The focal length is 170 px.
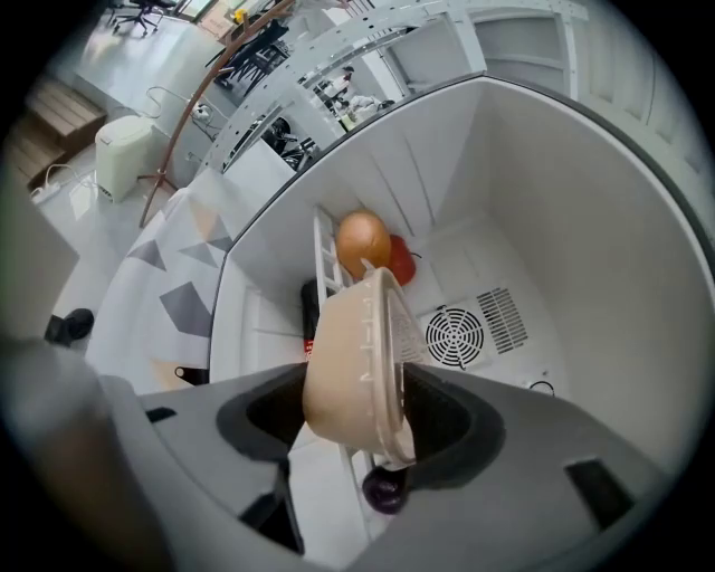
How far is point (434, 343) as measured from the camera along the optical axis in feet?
0.727

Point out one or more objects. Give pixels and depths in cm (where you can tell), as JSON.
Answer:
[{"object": "wire shelf", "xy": [325, 251]}, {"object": "orange fruit", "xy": [363, 241], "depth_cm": 16.8}, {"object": "clear lid", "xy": [351, 359]}]

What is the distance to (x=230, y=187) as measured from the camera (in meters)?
0.358

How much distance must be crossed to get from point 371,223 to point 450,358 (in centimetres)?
20.4

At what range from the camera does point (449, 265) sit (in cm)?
24.6

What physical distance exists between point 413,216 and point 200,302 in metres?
0.369

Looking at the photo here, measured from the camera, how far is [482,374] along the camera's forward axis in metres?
0.177

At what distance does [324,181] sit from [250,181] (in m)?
0.494

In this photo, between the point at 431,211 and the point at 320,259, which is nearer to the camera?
the point at 320,259

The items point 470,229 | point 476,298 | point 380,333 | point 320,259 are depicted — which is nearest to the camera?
point 380,333

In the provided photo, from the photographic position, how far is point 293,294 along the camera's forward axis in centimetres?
33.2

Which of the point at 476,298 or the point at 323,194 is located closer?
the point at 323,194

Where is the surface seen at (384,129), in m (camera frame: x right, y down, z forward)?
(0.028, -0.153, 0.132)

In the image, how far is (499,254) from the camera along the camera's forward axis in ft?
0.688

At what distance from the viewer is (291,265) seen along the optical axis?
285mm

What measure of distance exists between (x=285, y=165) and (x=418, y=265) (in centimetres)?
95.2

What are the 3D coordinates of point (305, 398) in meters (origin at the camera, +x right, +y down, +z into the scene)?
(-0.028, 0.062, 0.078)

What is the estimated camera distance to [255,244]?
230mm
